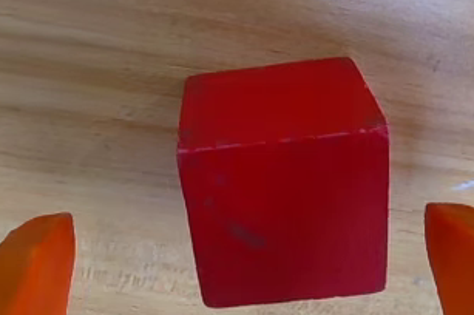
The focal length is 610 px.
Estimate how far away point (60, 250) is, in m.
0.126
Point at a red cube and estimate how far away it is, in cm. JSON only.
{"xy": [284, 142], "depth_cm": 11.2}
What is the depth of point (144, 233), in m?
0.174
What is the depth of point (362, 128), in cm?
11.1
